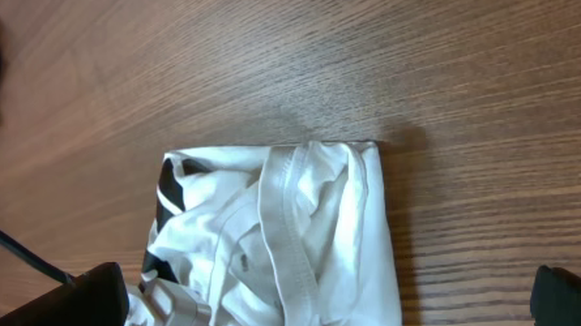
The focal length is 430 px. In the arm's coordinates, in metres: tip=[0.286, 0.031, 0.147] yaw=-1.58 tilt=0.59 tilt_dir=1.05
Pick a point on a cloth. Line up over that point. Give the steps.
Cloth: pixel (303, 248)
Where the gripper would land: (487, 156)
Gap right in the picture ≈ -0.101 m
Gap up in the picture ≈ -0.064 m
Picture right, in the arm's axes = (cos(yaw), sin(yaw)) = (cos(-1.58), sin(-1.58)) = (-0.009, -1.000)
Picture up, in the arm's axes = (-sin(yaw), cos(yaw)) = (1.000, -0.009)
Move = gap right * picture right + gap up * picture up = -0.101 * (-0.009, -1.000) + (-0.064) * (1.000, -0.009) = (-0.063, 0.102) m
Target = tip + move = (0.286, 0.031) + (-0.063, 0.102) = (0.223, 0.133) m
Distance to move = sqrt((-0.063)^2 + 0.102^2) = 0.120 m
Lined up before moving (within 0.02 m)? 0.120 >= 0.02, so no
